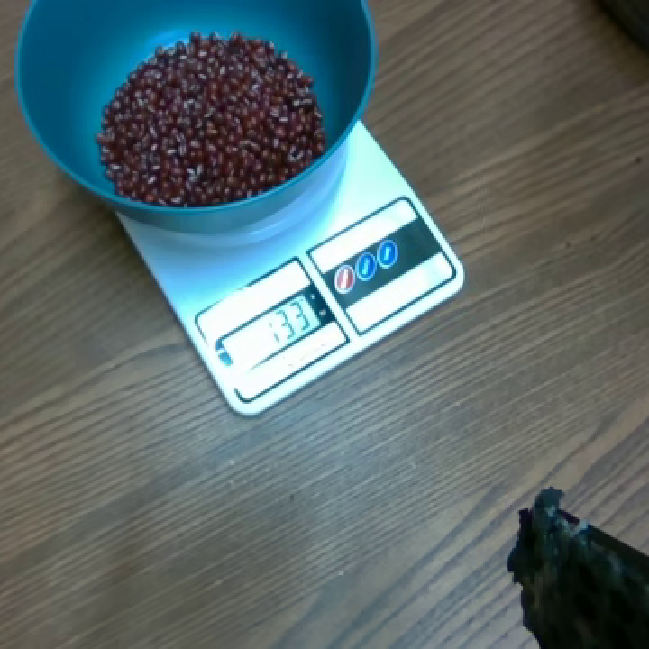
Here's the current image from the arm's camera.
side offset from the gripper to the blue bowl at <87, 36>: 8.5 centimeters to the left
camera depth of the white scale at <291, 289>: 32.5 centimeters
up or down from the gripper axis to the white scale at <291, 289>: down
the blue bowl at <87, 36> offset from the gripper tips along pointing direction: 27.5 centimeters
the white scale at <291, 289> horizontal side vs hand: right
